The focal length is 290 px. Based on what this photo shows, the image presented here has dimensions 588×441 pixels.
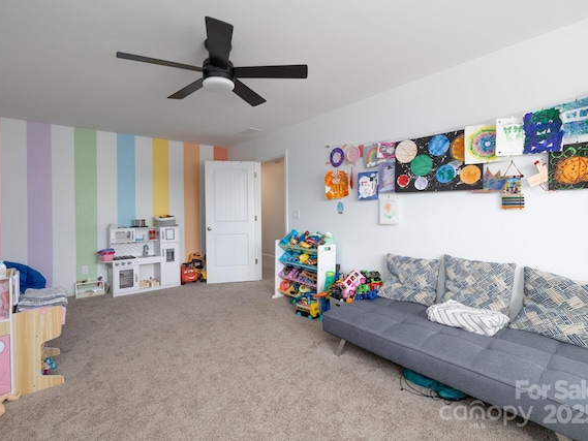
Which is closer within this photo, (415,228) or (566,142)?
(566,142)

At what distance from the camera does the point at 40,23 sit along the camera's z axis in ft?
6.19

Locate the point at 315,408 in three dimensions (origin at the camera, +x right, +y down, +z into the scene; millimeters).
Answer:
(134, 1165, 1804)

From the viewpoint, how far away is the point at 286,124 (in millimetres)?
4242

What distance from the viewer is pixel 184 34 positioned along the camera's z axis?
2.02m

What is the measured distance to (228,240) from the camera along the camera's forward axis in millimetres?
4826

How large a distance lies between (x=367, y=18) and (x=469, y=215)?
1734mm

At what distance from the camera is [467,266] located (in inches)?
94.3

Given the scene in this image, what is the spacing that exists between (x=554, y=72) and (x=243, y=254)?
4.23 metres

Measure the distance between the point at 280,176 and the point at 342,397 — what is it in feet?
18.9

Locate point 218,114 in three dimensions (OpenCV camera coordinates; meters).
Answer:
(-0.96, -1.35, 3.69)

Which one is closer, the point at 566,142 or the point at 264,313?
the point at 566,142

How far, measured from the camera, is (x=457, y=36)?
2115mm

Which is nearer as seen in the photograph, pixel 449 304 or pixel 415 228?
pixel 449 304

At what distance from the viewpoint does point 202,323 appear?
10.3 feet

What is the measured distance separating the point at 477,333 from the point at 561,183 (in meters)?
1.18

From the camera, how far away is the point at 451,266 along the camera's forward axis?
2.49m

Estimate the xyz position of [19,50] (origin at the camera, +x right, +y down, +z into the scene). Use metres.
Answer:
(-2.08, -1.29, 2.19)

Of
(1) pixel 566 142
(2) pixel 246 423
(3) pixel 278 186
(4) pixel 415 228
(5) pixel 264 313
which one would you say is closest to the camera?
(2) pixel 246 423

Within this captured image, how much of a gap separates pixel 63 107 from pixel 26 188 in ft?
4.58

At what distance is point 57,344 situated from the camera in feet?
8.76

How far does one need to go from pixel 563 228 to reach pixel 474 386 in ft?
4.27

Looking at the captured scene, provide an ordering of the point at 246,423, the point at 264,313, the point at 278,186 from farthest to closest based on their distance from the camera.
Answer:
the point at 278,186 > the point at 264,313 > the point at 246,423
